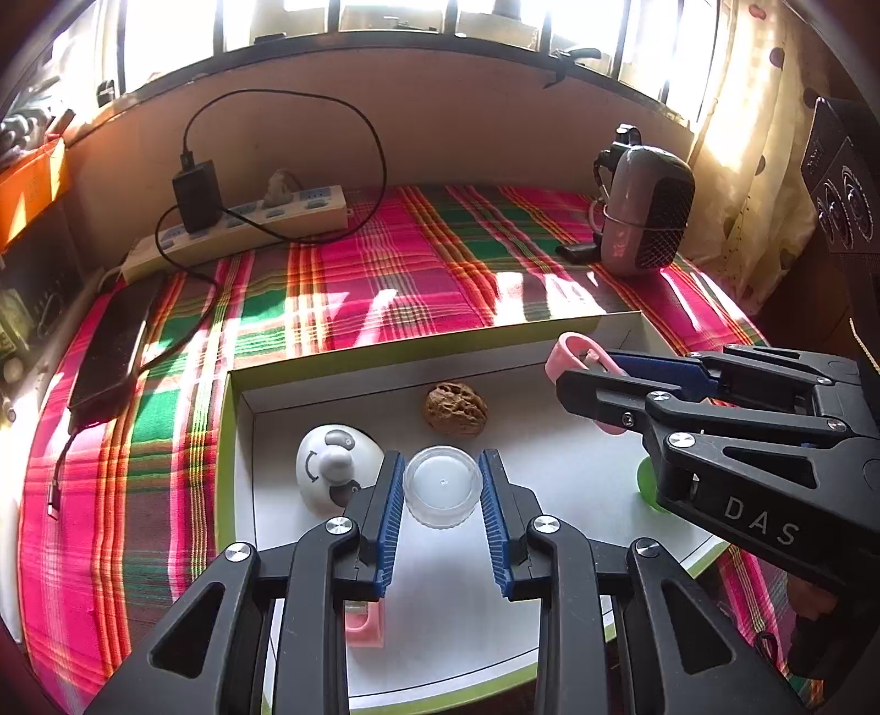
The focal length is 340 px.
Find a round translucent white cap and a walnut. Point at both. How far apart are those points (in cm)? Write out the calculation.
Round translucent white cap: at (441, 480), depth ≈ 11.0 cm
Walnut: at (454, 408), depth ≈ 14.6 cm
Offset across the image ≈ 2.2 cm
Depth offset = 14.6 - 11.0 = 3.6 cm
Straight-line distance = √(offset across the image² + depth offset²) = √(2.2² + 3.6²) = 4.2 cm
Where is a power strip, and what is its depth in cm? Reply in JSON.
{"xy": [313, 212], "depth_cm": 27.6}
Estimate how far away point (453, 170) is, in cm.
40.1
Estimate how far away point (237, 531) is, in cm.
10.6
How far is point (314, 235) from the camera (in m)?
0.291
